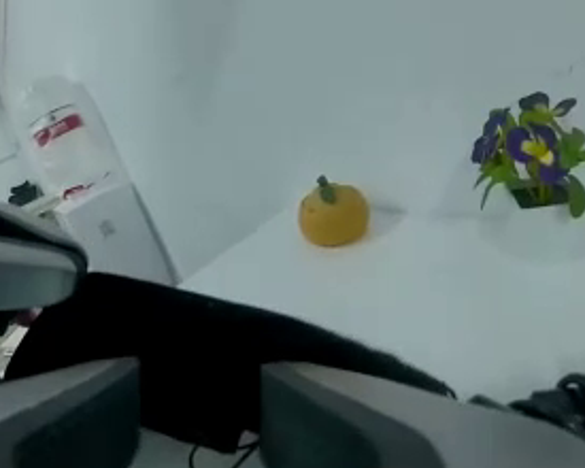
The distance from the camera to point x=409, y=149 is 16.8 in.
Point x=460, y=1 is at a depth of 11.4 in.
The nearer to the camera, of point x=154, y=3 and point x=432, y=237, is point x=432, y=237.
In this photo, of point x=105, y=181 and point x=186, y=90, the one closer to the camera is point x=186, y=90.
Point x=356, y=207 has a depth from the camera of 17.2 in.
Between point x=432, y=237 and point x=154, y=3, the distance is 27.5 in.
